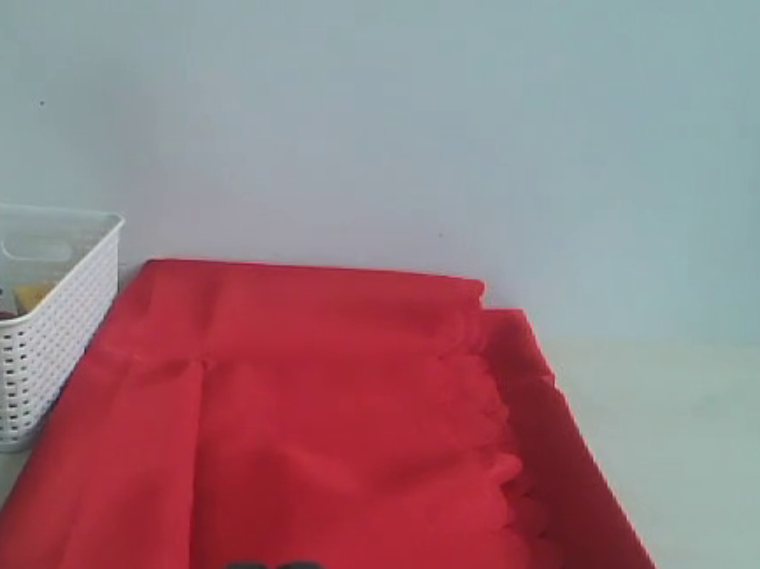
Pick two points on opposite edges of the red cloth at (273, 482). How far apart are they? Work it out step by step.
True size: about 30.8 cm
Edge pixels: (26, 463), (621, 509)
Size in pixels = sqrt((621 - 26)^2 + (509 - 463)^2) = 597 px
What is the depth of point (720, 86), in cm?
59.3
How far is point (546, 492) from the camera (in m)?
0.47
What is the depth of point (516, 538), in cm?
44.3
